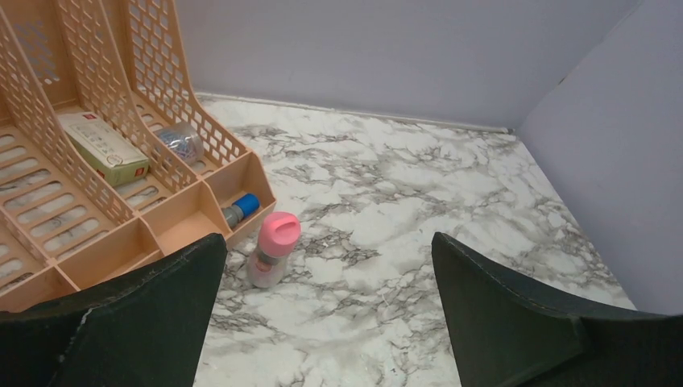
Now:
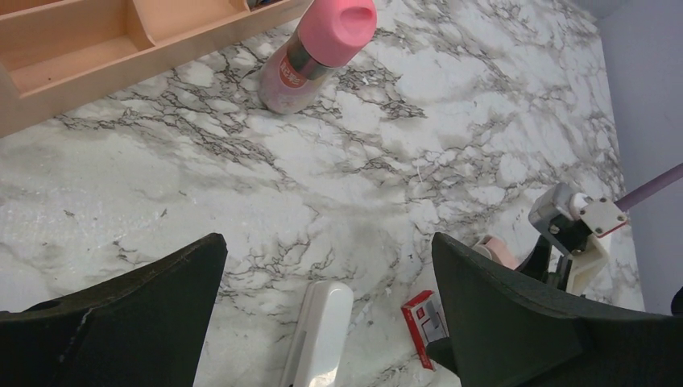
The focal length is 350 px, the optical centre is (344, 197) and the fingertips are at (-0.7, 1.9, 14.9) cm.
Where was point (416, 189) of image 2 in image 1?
[384, 312]
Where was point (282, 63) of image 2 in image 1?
[255, 258]
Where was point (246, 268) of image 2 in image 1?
out of view
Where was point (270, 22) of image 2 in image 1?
[249, 229]
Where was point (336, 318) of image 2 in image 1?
out of view
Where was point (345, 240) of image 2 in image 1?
[333, 370]
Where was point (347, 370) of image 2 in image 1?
out of view
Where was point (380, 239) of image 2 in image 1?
[363, 361]
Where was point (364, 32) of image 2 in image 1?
[293, 234]
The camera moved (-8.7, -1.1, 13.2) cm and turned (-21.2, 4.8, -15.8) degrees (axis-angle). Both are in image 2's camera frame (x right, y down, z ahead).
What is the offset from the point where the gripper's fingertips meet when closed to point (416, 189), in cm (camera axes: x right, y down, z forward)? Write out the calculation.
In image 1: (384, 312)
Lens distortion: small
Corrected for the turn = (384, 312) rotated by (21.2, -4.8, 15.8) degrees = (340, 182)
Shift in x = 340 - 416 = -76 px
Pixels from centre = 340 - 344 = -4 px
Depth = (focal length * move right - pixels from centre * move ahead) / shift = (350 * (-8.7) - (-4) * 13.2) / (-76) = (-3045 - (-52.8)) / (-76) = -2992.2 / (-76) = 39.4 cm
Right of the camera = (x - centre x) * depth / focal length = (416 - 344) * 39.4 / 350 = 8.1 cm
Down from the camera = (y - centre y) * depth / focal length = (189 - 197) * 39.4 / 350 = -0.9 cm
Offset = (right, down, depth) - fingertips = (8.1, -0.9, 39.4) - (-0.7, 1.9, 14.9) = (8.8, -2.8, 24.5) cm
Between the fingers? no
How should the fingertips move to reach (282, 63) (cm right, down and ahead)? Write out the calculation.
In image 1: (255, 258)
Lens distortion: small
Corrected for the turn = (255, 258) rotated by (21.2, -4.8, 15.8) degrees = (226, 96)
Shift in x = 226 - 282 = -56 px
Pixels from centre = 226 - 344 = -118 px
Depth = (focal length * move right - pixels from centre * move ahead) / shift = (350 * (-8.7) - (-118) * 13.2) / (-56) = (-3045 - (-1557.6)) / (-56) = -1487.4 / (-56) = 26.6 cm
Right of the camera = (x - centre x) * depth / focal length = (282 - 344) * 26.6 / 350 = -4.7 cm
Down from the camera = (y - centre y) * depth / focal length = (63 - 197) * 26.6 / 350 = -10.2 cm
Offset = (right, down, depth) - fingertips = (-4.7, -10.2, 26.6) - (-0.7, 1.9, 14.9) = (-4.0, -12.1, 11.7) cm
Between the fingers? no
